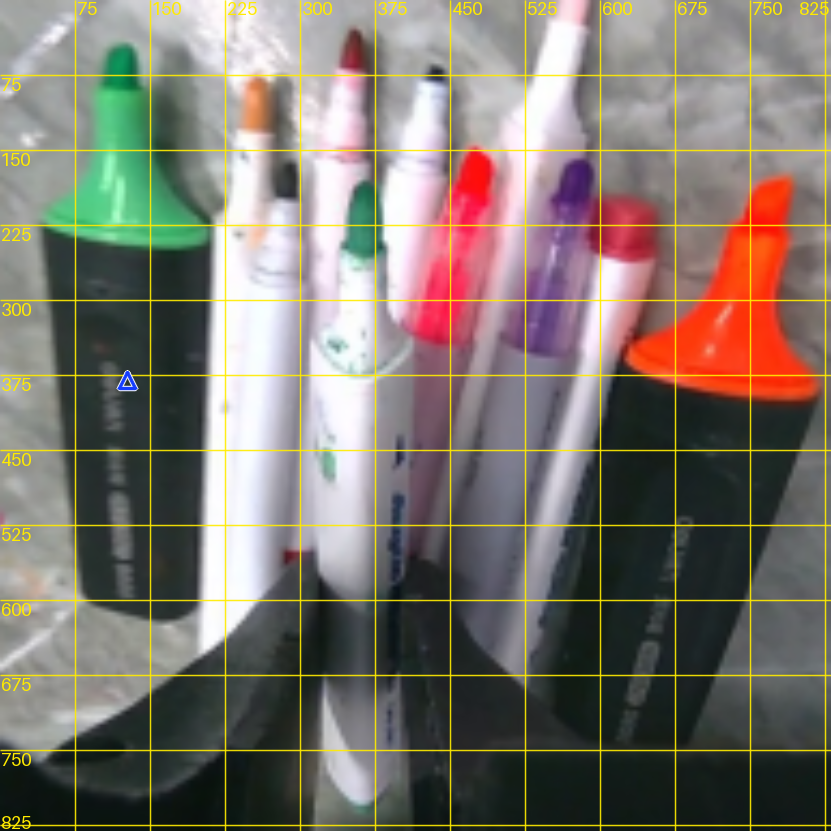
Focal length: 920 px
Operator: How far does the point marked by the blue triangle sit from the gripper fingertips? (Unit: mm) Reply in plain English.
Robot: I estimate 50 millimetres.
